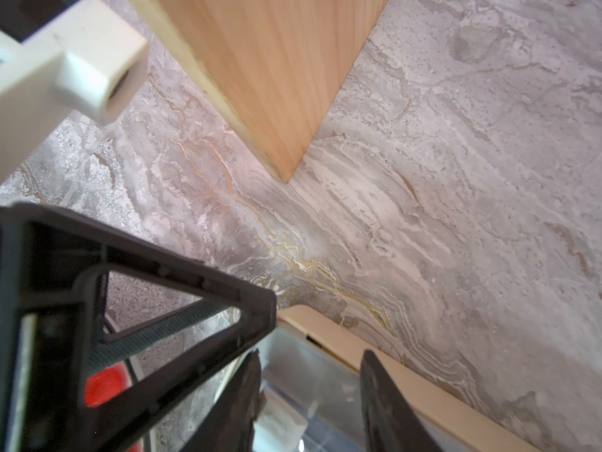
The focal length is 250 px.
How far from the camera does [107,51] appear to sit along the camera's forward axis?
3.46 inches

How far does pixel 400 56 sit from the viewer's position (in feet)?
0.61

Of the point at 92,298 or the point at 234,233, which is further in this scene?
the point at 234,233

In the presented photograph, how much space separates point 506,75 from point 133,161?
0.29 meters

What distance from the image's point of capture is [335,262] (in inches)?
6.61

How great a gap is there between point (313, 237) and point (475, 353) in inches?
4.48

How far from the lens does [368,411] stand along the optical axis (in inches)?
2.90

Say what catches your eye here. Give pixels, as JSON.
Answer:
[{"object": "greyish lid", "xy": [298, 383]}]

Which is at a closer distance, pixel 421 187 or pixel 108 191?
pixel 421 187

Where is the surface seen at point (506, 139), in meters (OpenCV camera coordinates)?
(0.134, -0.053, 0.161)

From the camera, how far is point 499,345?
14.3 cm

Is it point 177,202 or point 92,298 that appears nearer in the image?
point 92,298

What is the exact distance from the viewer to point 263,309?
0.10m

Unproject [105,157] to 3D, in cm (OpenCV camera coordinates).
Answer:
(-16.7, -5.5, 21.9)

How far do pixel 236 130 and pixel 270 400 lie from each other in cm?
10.8

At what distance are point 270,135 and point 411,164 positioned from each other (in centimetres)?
9.8

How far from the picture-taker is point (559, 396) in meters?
0.13

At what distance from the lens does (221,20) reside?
0.08 m
